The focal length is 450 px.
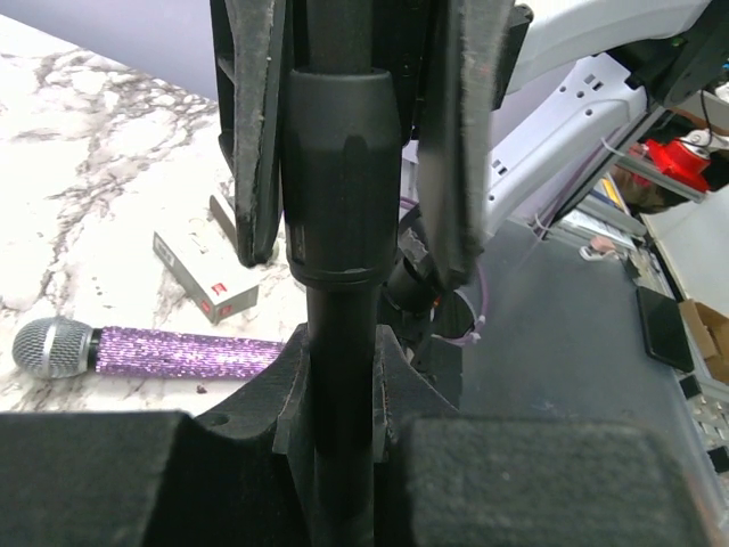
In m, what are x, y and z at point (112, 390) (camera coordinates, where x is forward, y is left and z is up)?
(0.375, 0.217, -0.094)

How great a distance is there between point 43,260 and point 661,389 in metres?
0.802

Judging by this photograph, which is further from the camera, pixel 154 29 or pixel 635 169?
pixel 635 169

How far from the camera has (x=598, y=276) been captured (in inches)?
30.99

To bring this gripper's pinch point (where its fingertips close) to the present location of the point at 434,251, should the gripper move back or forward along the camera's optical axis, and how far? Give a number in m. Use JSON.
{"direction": "back", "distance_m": 0.054}

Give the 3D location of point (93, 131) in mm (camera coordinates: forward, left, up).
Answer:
(551, 342, 184)

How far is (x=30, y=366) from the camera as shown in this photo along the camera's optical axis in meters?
0.333

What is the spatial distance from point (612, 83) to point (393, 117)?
38.1 cm

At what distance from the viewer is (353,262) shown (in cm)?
9.1

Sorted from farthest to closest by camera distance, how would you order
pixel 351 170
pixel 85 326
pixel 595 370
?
pixel 595 370 → pixel 85 326 → pixel 351 170

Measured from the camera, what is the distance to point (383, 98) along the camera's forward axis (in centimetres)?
8.2

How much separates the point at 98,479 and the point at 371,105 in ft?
0.229

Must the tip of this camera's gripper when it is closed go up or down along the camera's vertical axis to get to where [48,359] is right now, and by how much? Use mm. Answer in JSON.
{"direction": "down", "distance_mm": 42}

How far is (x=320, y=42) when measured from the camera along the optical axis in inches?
3.08

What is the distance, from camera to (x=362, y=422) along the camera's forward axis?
4.35 inches

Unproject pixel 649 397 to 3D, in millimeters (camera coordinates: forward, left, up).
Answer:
(634, -404, -169)

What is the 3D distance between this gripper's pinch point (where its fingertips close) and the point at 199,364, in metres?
0.281

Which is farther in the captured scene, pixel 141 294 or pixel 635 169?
pixel 635 169

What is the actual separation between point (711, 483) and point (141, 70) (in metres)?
0.986

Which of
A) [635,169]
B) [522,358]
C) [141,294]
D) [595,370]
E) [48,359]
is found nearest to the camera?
[48,359]

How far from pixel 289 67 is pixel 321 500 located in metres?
0.102

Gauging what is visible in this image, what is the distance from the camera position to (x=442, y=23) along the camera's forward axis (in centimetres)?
9.4

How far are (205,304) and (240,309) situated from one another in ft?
0.127

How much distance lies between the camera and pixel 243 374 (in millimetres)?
408

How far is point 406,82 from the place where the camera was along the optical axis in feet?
0.377

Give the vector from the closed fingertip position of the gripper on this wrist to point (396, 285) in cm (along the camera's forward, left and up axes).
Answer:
(37.4, -4.0, 1.1)

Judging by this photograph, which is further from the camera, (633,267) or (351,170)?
(633,267)
